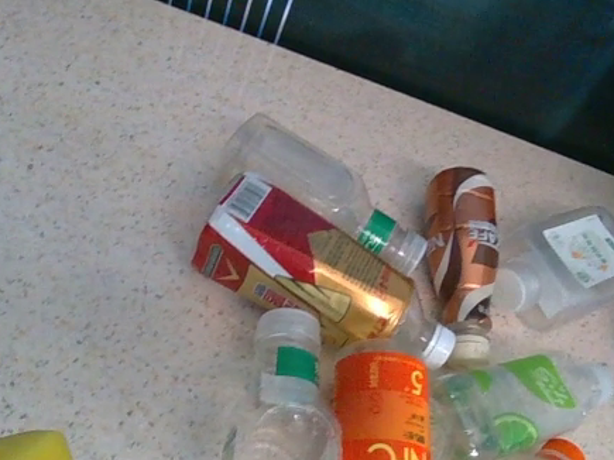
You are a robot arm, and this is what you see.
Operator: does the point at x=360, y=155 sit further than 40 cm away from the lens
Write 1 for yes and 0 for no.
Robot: 1
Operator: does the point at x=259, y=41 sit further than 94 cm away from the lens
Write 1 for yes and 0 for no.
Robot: 0
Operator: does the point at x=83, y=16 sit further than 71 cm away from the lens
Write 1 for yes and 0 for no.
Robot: 0
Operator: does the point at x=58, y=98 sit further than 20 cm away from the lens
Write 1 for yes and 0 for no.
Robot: 1
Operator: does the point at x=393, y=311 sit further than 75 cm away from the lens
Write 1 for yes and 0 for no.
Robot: 0
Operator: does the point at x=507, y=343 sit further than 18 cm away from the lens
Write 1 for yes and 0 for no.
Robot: 1
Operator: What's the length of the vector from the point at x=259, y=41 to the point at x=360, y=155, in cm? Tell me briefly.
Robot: Around 16.5 cm.
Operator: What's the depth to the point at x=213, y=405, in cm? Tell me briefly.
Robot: The camera is 32.8 cm from the point at x=213, y=405.
